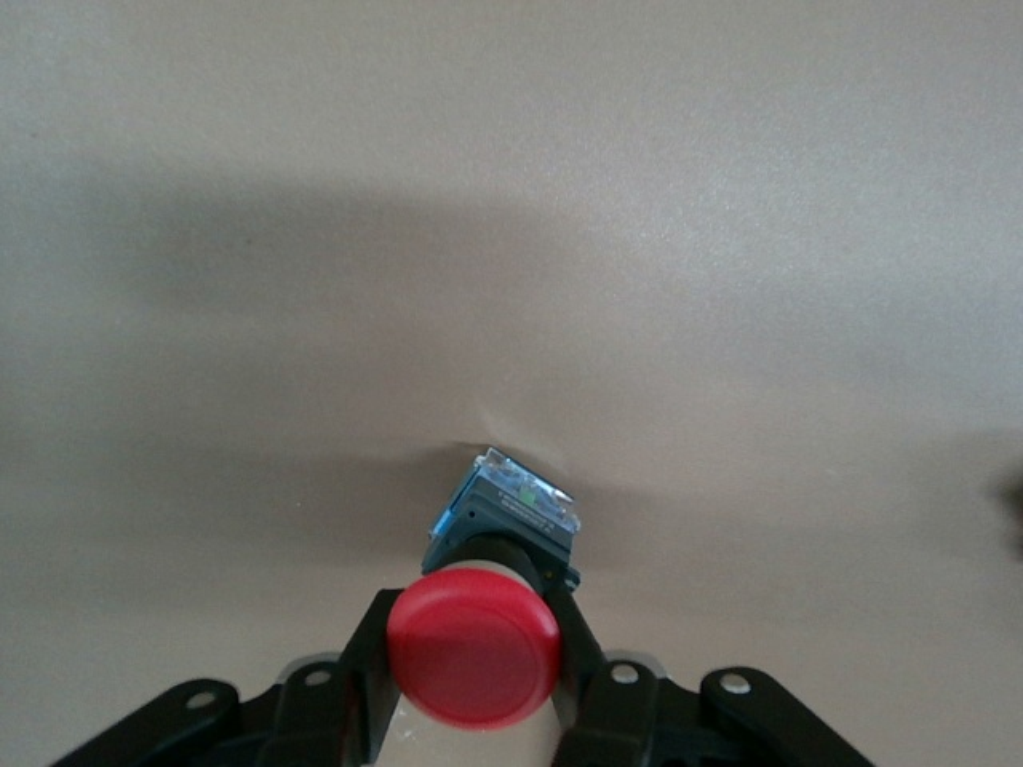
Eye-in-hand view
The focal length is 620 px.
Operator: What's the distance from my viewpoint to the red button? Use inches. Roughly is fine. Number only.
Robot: 5
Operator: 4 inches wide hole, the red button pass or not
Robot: yes
